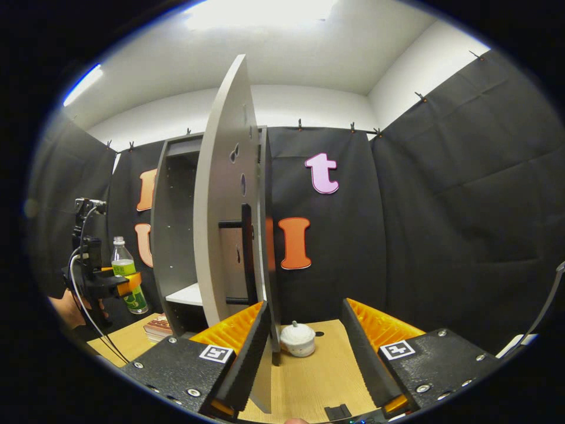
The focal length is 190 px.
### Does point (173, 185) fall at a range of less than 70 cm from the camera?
yes

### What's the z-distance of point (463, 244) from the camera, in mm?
376 mm

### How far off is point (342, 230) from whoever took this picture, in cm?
75.4 cm

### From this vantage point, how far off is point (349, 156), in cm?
81.5 cm

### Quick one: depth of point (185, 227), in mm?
593 mm

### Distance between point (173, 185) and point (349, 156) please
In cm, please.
75.0 cm

